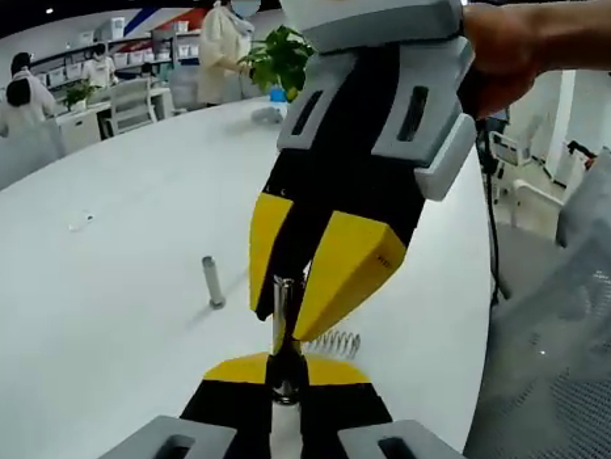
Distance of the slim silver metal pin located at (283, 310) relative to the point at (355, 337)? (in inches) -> 6.3 inches
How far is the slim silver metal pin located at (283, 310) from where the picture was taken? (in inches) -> 3.9 inches
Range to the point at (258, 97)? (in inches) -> 58.2 inches
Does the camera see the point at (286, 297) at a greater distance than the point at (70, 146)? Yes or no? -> no
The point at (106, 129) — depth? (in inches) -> 89.2 inches
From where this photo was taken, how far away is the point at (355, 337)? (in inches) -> 9.3 inches
